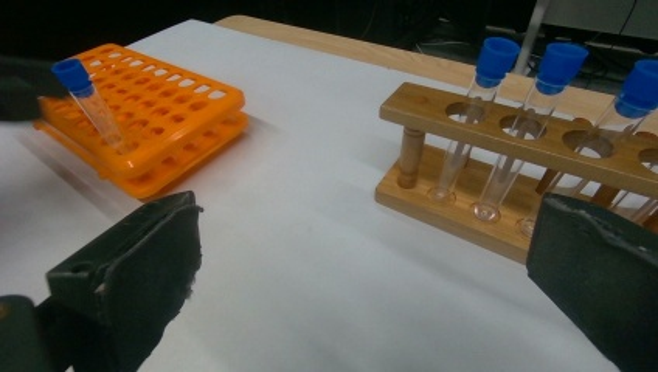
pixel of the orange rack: (163, 109)
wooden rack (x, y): (503, 132)
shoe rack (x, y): No shoe rack in view
